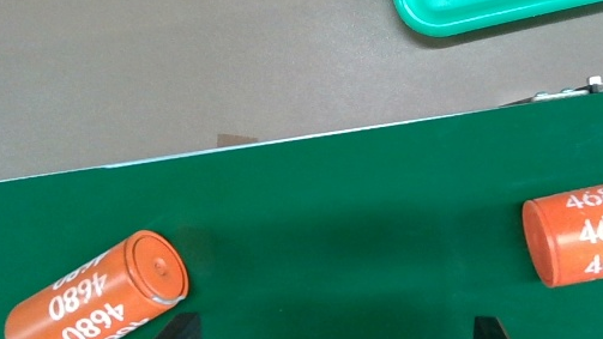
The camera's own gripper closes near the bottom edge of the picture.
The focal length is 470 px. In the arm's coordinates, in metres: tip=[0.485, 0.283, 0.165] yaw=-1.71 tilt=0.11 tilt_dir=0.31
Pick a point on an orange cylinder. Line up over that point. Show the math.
Orange cylinder: at (136, 280)
Where the gripper would land: (359, 262)
Offset right in the image ~ -0.113 m
Offset up in the image ~ -0.002 m
Image right, in the arm's axes = (cos(yaw), sin(yaw)) = (cos(-1.71), sin(-1.71)) = (-0.139, -0.990)
Image up, in the arm's axes = (-sin(yaw), cos(yaw)) = (0.990, -0.139)
Move = offset right * image right + offset up * image up = -0.113 * (-0.139, -0.990) + (-0.002) * (0.990, -0.139) = (0.014, 0.112) m
Goal = tip + move = (0.485, 0.283) + (0.014, 0.112) = (0.499, 0.395) m
Distance to move = sqrt(0.014**2 + 0.112**2) = 0.113 m
Lined up before moving (within 0.02 m)? 0.113 >= 0.02, so no
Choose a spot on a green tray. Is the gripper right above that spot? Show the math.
Green tray: at (347, 254)
Where the gripper would land: (359, 262)
Offset right in the image ~ -0.008 m
Offset up in the image ~ 0.005 m
Image right, in the arm's axes = (cos(yaw), sin(yaw)) = (cos(-1.71), sin(-1.71)) = (-0.139, -0.990)
Image up, in the arm's axes = (-sin(yaw), cos(yaw)) = (0.990, -0.139)
Move = offset right * image right + offset up * image up = -0.008 * (-0.139, -0.990) + 0.005 * (0.990, -0.139) = (0.006, 0.007) m
Goal = tip + move = (0.485, 0.283) + (0.006, 0.007) = (0.491, 0.290) m
Distance to move = sqrt(0.006**2 + 0.007**2) = 0.009 m
Lined up (within 0.02 m)? 0.009 < 0.02, so yes
